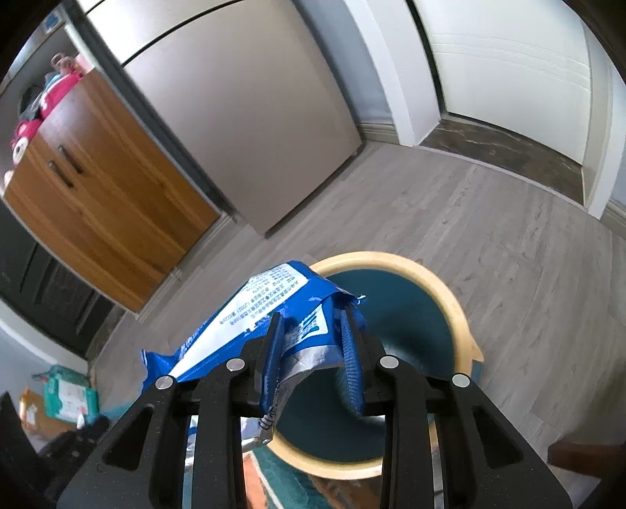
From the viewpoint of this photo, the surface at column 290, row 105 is 25.6 in away.
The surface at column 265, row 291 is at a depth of 5.6 in.
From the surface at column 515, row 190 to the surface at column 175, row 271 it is 50.1 in.
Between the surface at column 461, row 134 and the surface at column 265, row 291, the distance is 39.5 in.
